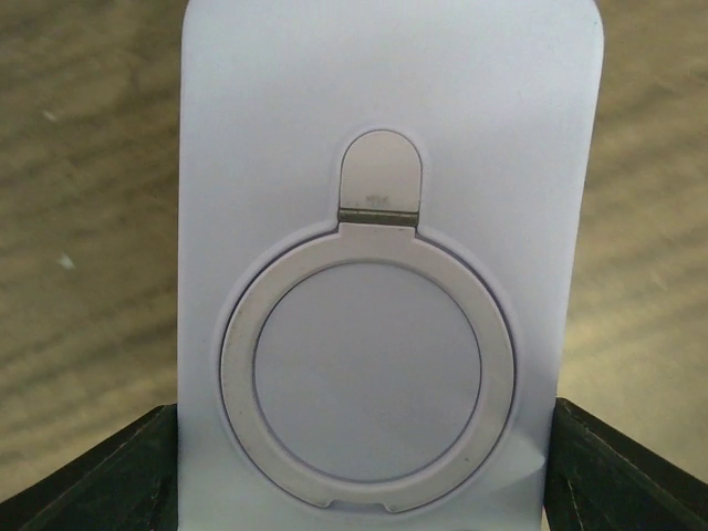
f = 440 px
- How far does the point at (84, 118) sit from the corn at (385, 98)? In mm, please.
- I can't tell, because I don't see any corn.
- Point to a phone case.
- (387, 221)
